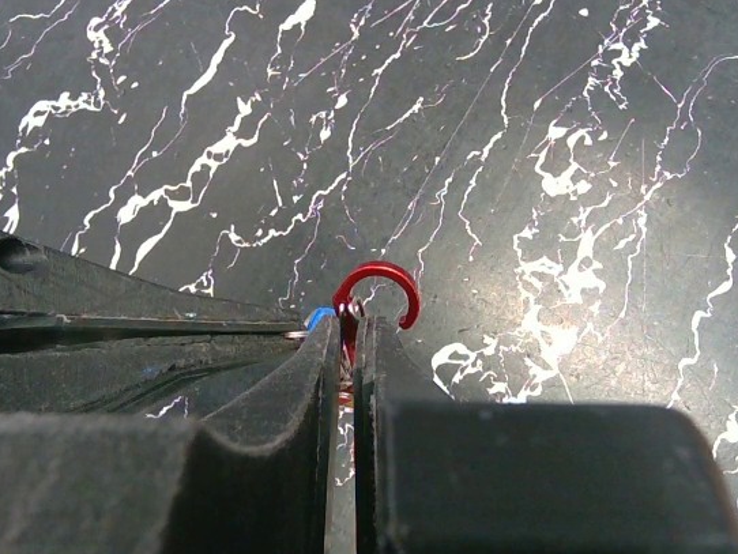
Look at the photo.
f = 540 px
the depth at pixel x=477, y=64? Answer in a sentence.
The depth is 30.2 cm.
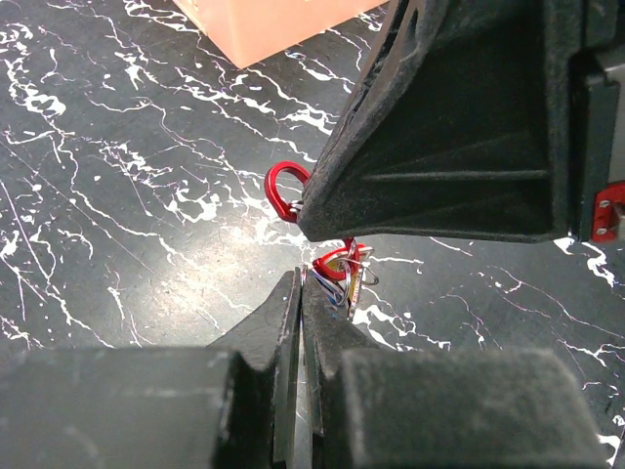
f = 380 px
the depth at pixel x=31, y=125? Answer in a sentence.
The depth is 34.6 cm.
